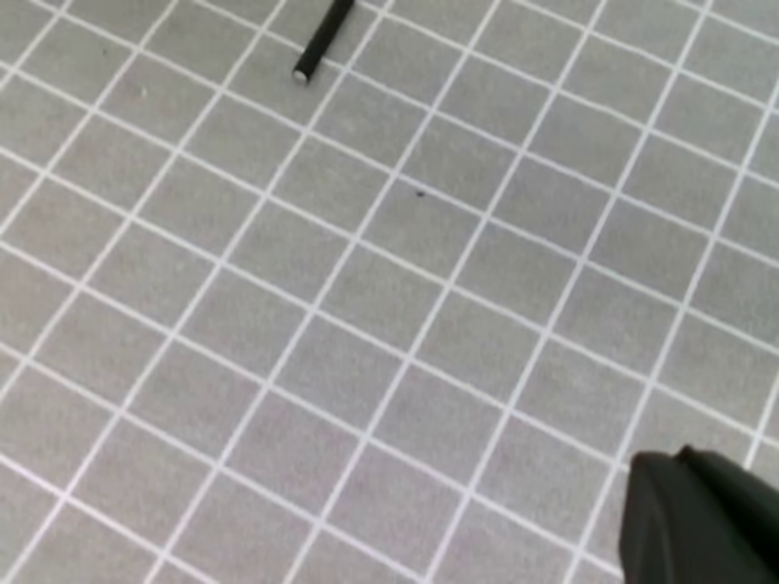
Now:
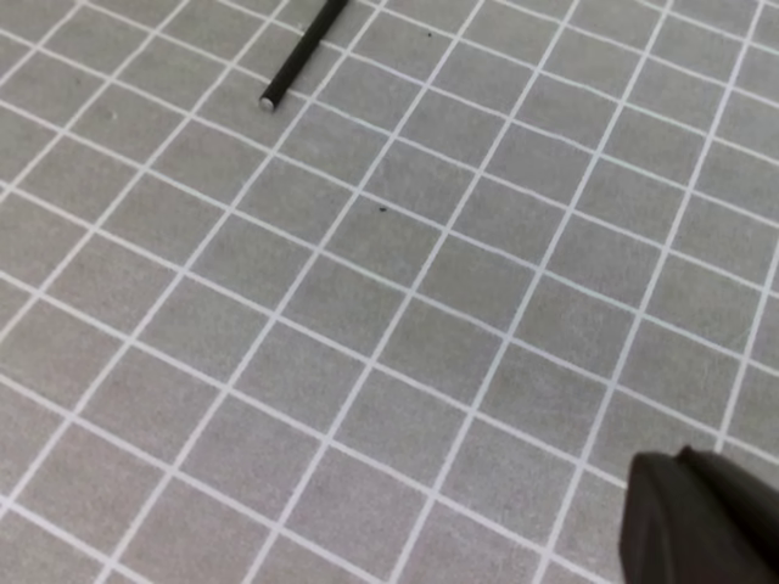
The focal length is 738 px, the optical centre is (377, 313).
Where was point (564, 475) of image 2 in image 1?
[598, 474]
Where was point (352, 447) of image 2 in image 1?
[390, 444]
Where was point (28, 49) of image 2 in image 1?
[51, 15]
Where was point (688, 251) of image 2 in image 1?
[736, 238]
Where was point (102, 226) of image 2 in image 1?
[139, 215]
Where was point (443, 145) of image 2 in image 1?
[484, 120]
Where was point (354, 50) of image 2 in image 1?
[391, 10]
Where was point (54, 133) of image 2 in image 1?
[84, 111]
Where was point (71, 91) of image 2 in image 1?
[98, 64]
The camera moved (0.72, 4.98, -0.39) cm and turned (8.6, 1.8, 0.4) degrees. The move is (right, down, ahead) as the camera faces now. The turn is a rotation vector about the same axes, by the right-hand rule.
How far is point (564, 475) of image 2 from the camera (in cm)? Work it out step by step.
Same point in image 1: (598, 474)
Lens distortion: small
Without the rotation = (598, 474) rotated by (-8.6, -1.8, -0.4) degrees = (584, 591)
Parallax in y = 591 − 475 = 116 px
Pixels from centre = 591 − 313 = 278 px
Depth = (focal length × move down − pixels from centre × move ahead) / parallax = (738 × 4.98 − 278 × (-0.39)) / 116 = (3675.24 − (-108.42)) / 116 = 3783.66 / 116 = 32.6 cm
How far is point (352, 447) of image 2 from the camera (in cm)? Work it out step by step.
Same point in image 1: (390, 444)
Lens distortion: small
Without the rotation = (390, 444) rotated by (-8.6, -1.8, -0.4) degrees = (368, 562)
Parallax in y = 562 − 447 = 115 px
Pixels from centre = 562 − 313 = 249 px
Depth = (focal length × move down − pixels from centre × move ahead) / parallax = (738 × 4.98 − 249 × (-0.39)) / 115 = (3675.24 − (-97.11)) / 115 = 3772.35 / 115 = 32.8 cm
